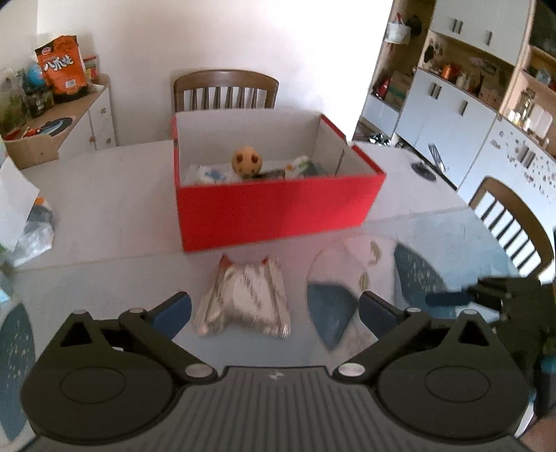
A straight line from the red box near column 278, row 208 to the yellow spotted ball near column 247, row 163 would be 9.7 cm long.
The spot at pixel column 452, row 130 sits 177.9 cm from the camera.
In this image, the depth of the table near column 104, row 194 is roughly 37.3 cm.
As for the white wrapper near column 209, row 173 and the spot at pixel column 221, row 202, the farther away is the white wrapper near column 209, row 173.
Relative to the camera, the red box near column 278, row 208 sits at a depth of 31.2 cm.
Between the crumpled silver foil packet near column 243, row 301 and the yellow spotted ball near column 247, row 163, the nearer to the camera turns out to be the crumpled silver foil packet.
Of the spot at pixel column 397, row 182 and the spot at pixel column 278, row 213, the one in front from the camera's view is the spot at pixel column 278, row 213.
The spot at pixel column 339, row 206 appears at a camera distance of 35.1 cm.
